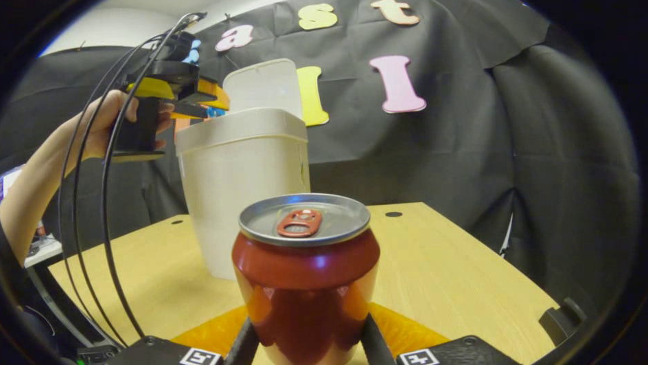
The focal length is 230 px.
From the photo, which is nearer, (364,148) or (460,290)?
(460,290)

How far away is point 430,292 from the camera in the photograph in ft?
0.780

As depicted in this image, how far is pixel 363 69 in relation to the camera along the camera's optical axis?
29.85 inches

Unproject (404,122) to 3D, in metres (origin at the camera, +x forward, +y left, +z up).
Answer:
(0.726, -0.291, 0.253)

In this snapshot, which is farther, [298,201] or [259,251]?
[298,201]

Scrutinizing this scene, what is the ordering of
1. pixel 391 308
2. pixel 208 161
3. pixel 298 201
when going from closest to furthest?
pixel 298 201, pixel 391 308, pixel 208 161

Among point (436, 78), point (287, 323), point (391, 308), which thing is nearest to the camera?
point (287, 323)

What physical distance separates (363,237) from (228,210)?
27.8cm

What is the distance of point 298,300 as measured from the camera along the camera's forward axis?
7.0 centimetres

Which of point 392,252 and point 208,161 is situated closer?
point 208,161

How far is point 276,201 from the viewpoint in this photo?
11.3 centimetres

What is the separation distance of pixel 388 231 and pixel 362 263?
0.458 meters

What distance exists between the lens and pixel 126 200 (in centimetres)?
82.0

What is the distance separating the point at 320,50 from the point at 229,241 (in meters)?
0.923

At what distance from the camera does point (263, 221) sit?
9.2cm

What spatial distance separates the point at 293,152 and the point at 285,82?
0.231 meters

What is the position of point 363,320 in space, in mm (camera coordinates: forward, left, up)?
(94, -23, -83)

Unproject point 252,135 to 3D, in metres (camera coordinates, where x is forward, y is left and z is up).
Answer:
(0.290, 0.098, 0.076)

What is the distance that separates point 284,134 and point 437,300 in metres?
0.338

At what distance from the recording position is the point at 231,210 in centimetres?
30.9

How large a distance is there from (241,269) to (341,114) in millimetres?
788

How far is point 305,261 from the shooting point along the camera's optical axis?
7.2cm

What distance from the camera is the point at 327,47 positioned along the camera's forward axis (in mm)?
791
